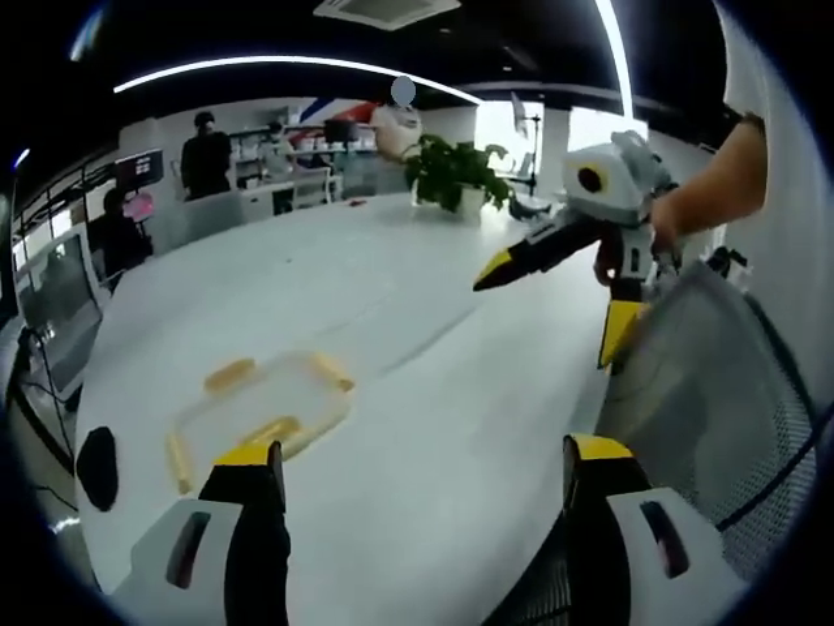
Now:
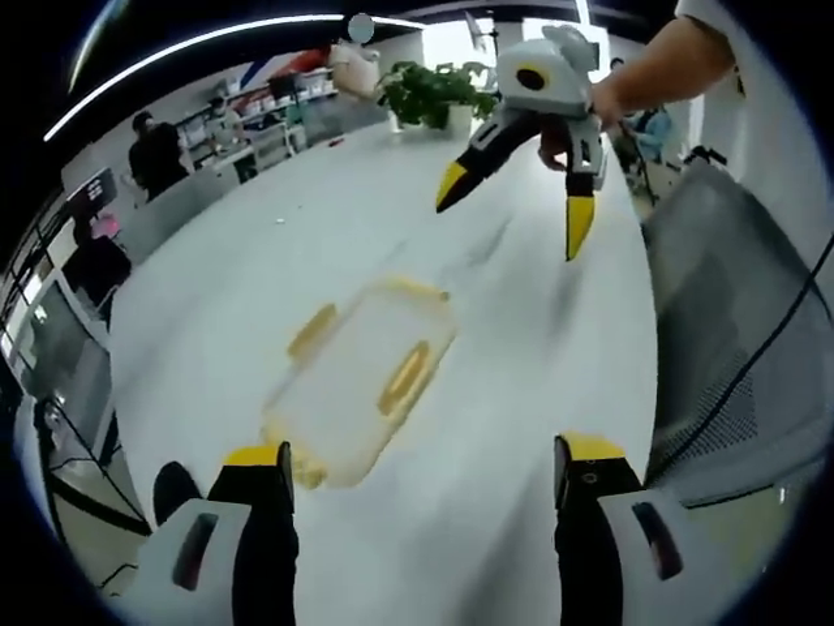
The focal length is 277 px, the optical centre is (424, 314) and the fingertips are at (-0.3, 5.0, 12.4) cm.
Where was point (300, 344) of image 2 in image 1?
[218, 383]
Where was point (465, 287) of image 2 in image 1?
[378, 378]
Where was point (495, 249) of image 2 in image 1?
[431, 346]
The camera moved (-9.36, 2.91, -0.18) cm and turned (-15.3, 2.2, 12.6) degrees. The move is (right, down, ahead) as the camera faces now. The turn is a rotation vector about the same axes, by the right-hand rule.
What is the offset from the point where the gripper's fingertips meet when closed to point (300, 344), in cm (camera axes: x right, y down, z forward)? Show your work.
In image 1: (218, 383)
Lens distortion: too large to triangulate
Depth by eye ≈ 21.2 cm
Right of the camera ≈ -10.2 cm
Down from the camera ≈ 2.5 cm
Offset = (right, down, depth) − fingertips = (-10.2, 2.5, 21.2) − (-0.3, 5.0, 12.4) = (-9.9, -2.5, 8.8) cm
Between the fingers? no
